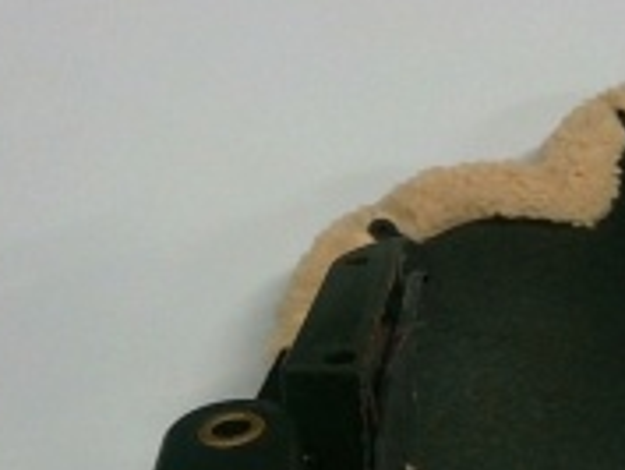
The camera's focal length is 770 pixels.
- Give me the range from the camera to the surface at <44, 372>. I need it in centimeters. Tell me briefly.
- 20.1 cm, roughly.
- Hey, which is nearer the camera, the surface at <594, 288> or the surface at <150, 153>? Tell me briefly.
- That's the surface at <594, 288>.
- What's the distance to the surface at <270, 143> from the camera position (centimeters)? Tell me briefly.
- 25.9 cm.
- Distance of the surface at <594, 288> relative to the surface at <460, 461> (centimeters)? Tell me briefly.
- Roughly 6.1 cm.
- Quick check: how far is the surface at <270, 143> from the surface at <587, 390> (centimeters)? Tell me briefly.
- Just about 13.7 cm.
